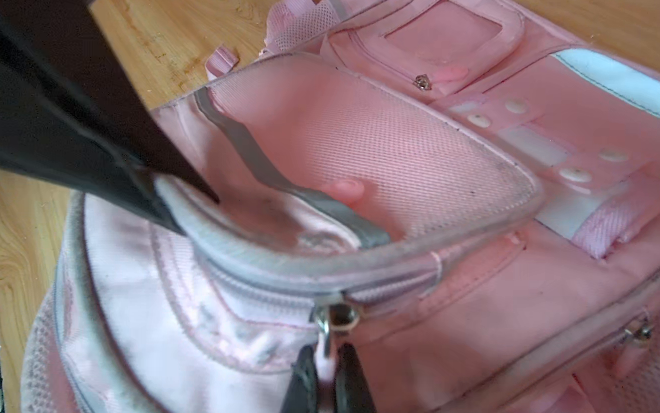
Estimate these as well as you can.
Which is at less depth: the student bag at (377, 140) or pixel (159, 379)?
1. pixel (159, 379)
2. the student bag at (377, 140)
1
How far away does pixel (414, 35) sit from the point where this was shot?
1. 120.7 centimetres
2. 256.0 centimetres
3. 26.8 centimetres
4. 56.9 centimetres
3
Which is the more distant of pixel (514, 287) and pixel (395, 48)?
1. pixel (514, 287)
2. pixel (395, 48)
2
